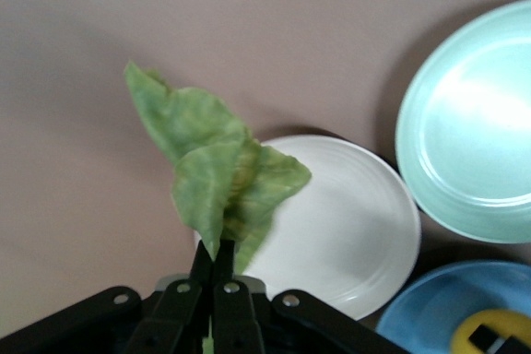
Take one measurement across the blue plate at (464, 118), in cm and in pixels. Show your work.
Actual span ≈ 17.2 cm
Opposite edges: (463, 27), (463, 234)
Apparent span = 234 - 27 = 207 px
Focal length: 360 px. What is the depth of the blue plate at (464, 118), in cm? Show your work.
Distance = focal length · actual span / apparent span = 360 · 17.2 / 207 = 29.9 cm
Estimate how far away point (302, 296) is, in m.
0.113
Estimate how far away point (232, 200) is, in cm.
15.3
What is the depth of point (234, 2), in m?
0.297
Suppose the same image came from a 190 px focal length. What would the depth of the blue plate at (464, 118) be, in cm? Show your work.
Distance = focal length · actual span / apparent span = 190 · 17.2 / 207 = 15.8 cm
